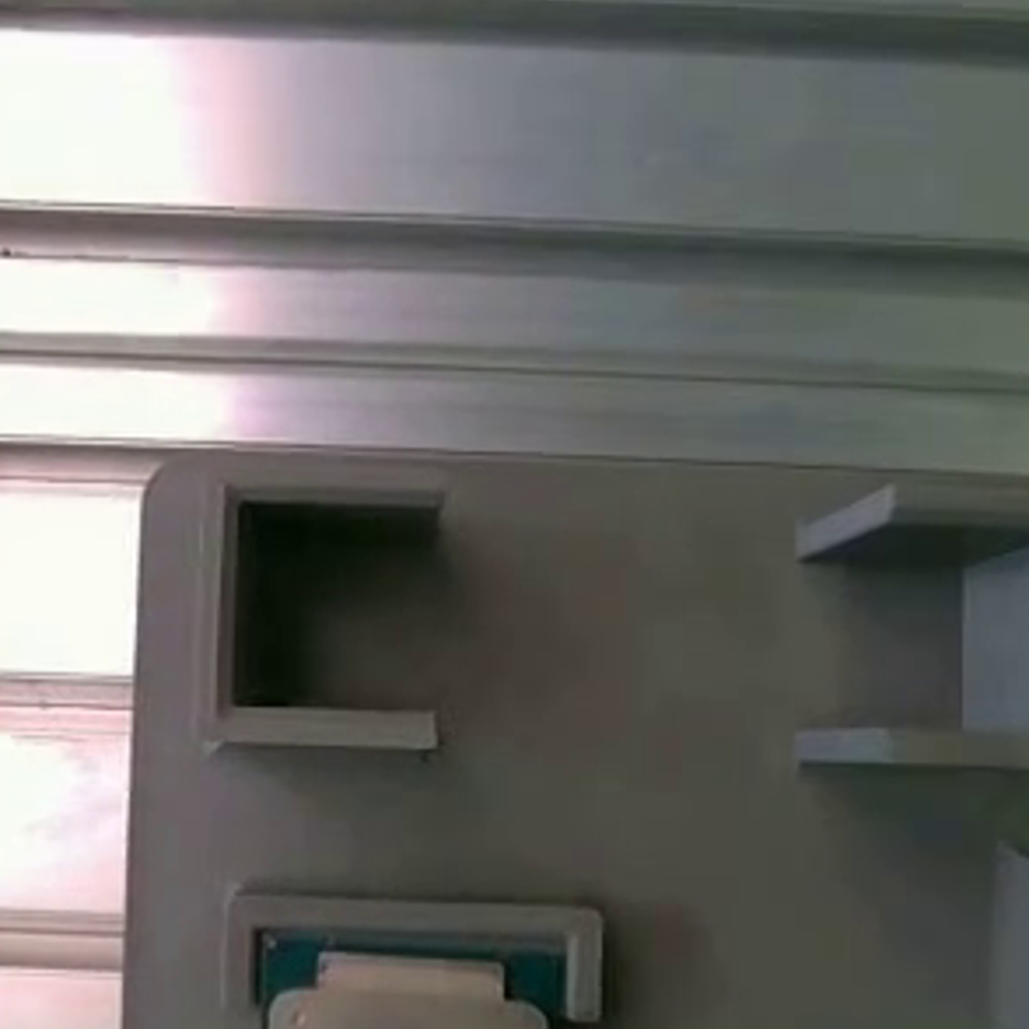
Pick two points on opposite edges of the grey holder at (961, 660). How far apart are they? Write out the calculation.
Real size: about 3.7 cm
Edge pixels: (960, 766), (964, 493)
Apparent size = sqrt((964 - 960)^2 + (766 - 493)^2) = 273 px
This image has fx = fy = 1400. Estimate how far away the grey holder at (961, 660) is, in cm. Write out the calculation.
Depth = focal length * real size / apparent size = 1400 * 3.7 / 273 = 19.0 cm
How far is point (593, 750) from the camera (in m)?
0.226
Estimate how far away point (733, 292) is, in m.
0.236
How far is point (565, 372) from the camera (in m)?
0.236
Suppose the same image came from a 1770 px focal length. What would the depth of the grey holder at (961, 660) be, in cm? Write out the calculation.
Depth = focal length * real size / apparent size = 1770 * 3.7 / 273 = 24.0 cm
